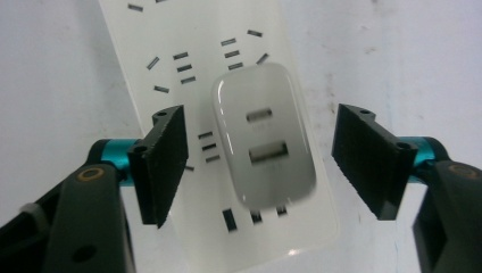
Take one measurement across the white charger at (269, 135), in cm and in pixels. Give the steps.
Actual size ~ 4.1 cm
Edge pixels: (222, 147), (304, 127)
Apparent size = sqrt((304 - 222)**2 + (147 - 127)**2) = 84 px
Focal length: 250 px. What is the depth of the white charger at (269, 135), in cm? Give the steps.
Depth = focal length * actual size / apparent size = 250 * 4.1 / 84 = 12.2 cm
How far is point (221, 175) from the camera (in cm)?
12.9
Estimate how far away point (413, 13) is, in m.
0.16
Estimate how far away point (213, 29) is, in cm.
12.5
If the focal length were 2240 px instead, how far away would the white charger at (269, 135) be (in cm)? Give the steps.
Depth = focal length * actual size / apparent size = 2240 * 4.1 / 84 = 109.3 cm
